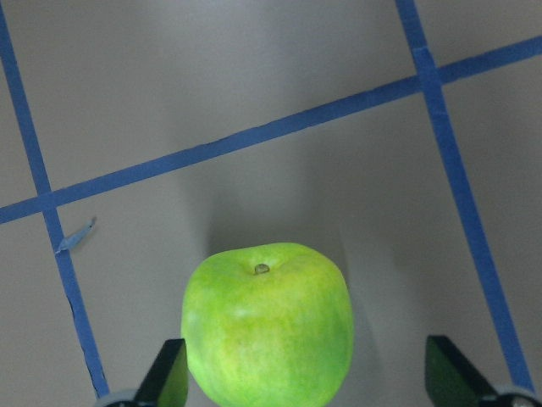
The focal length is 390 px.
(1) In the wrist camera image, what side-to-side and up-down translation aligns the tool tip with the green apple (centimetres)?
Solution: 1.5 cm to the left, 0.9 cm up.
